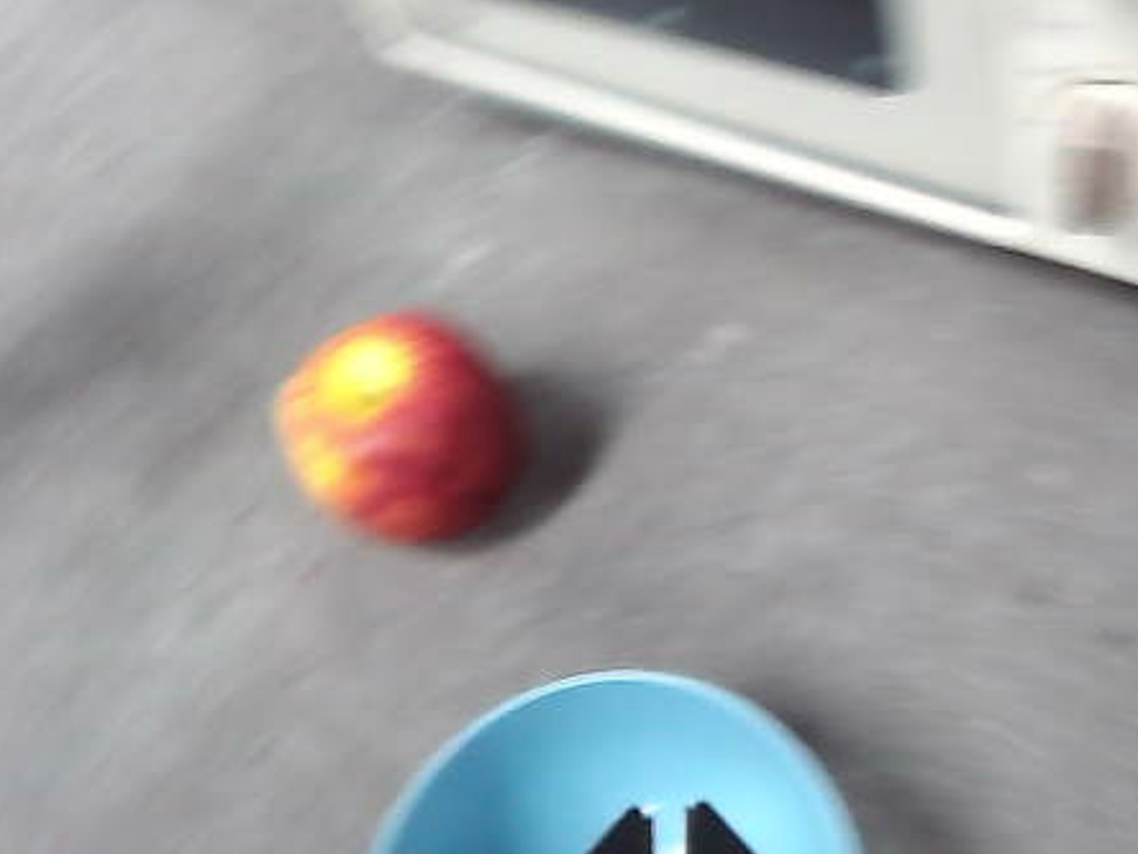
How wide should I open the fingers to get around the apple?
Width-wise, the apple comes in at 69 millimetres.
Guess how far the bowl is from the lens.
From where the picture was taken, the bowl is about 314 millimetres away.
